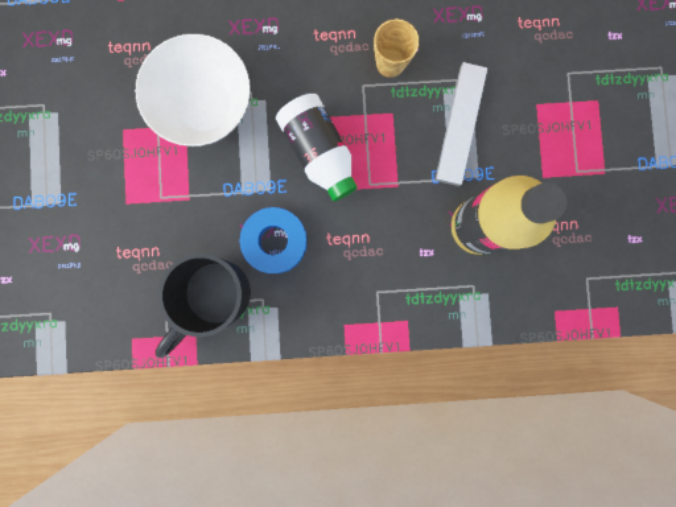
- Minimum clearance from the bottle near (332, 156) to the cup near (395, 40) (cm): 7.4 centimetres
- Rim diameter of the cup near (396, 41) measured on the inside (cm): 4.3 centimetres
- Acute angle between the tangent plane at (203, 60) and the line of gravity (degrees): 39 deg
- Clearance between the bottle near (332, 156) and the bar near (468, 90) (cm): 9.0 centimetres
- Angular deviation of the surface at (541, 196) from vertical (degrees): 90 deg
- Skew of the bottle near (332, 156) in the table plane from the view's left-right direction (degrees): 61 deg
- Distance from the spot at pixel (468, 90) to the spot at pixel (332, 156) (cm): 17.7 centimetres
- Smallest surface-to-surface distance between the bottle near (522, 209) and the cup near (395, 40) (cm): 15.5 centimetres
